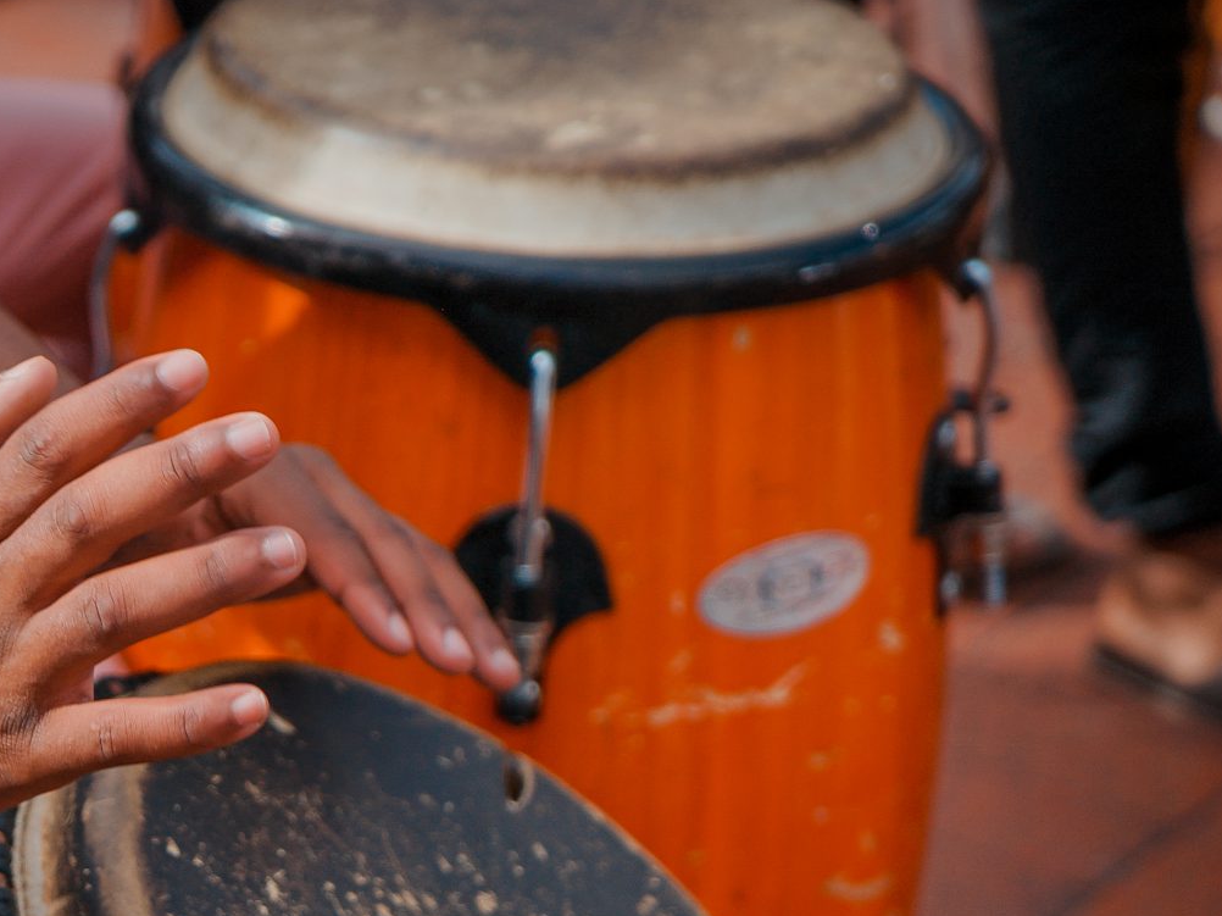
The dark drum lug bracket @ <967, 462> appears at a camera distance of 1.39 m.
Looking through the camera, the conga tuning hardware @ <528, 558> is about 1.29 m away.
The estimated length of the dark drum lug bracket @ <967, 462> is 0.14 m.
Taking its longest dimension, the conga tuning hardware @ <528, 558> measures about 0.14 m.
